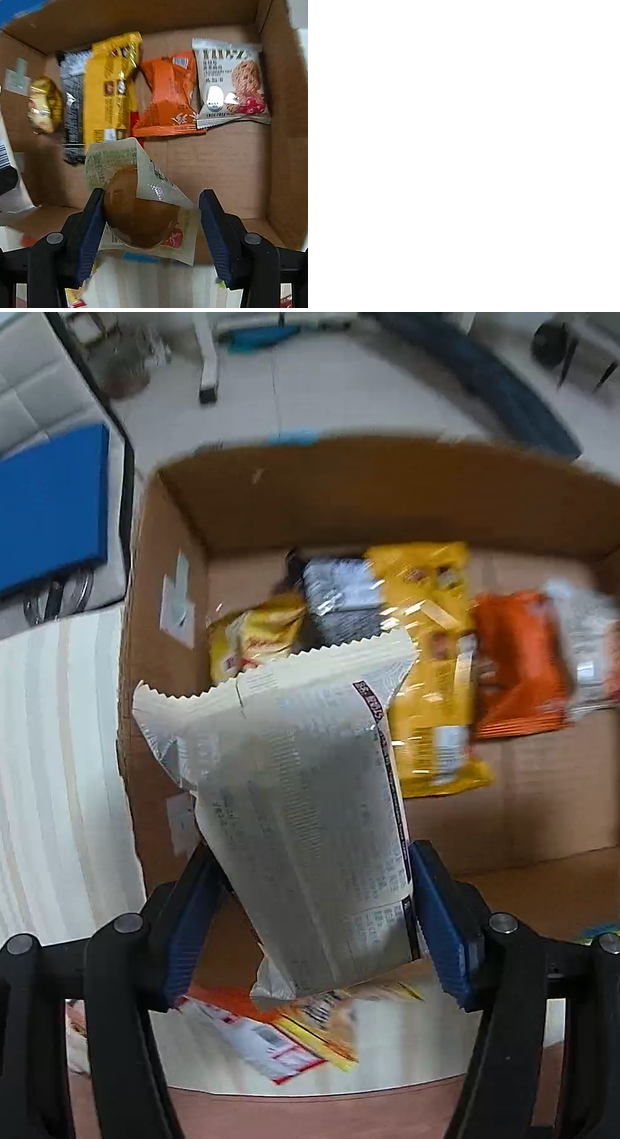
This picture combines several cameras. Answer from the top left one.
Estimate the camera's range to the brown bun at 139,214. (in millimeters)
The camera sees the brown bun at 139,214 at a depth of 111 mm.
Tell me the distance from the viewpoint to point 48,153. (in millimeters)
The camera sees point 48,153 at a depth of 313 mm.
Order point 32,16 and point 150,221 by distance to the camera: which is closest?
Between point 32,16 and point 150,221, the lens is nearest to point 150,221.
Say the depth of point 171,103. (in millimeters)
From the lens, point 171,103 is about 226 mm away.
